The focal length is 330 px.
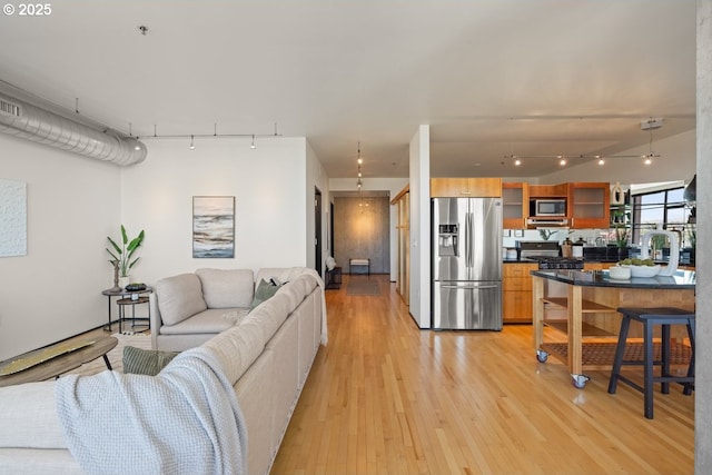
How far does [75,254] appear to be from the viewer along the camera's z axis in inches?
173

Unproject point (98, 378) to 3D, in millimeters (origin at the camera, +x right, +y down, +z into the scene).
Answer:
(-802, 440, 1032)

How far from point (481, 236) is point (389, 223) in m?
5.77

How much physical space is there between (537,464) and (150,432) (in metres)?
2.02

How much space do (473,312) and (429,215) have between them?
1498mm

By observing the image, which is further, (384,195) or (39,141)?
(384,195)

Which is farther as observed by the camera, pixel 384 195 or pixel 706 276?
pixel 384 195

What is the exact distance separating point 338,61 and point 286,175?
2470mm

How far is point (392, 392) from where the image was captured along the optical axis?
109 inches

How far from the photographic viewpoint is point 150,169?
16.6 feet

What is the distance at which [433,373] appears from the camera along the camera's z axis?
10.4 feet

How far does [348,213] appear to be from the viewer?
11.0 metres

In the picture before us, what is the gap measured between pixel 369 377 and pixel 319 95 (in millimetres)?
2886

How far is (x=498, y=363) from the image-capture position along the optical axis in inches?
136

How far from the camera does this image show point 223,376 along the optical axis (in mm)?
1151

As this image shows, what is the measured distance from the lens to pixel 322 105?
379 centimetres

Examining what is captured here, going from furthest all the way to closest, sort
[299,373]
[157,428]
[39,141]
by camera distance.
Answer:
1. [39,141]
2. [299,373]
3. [157,428]

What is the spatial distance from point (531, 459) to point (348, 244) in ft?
30.1

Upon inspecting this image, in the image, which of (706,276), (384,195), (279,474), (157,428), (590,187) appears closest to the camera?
(157,428)

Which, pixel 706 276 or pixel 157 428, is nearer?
pixel 157 428

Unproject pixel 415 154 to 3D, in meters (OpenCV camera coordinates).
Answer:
(0.89, -1.25, 4.97)

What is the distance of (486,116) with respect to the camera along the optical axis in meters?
4.21

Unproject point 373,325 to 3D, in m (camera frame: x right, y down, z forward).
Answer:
(0.26, 1.30, 4.91)
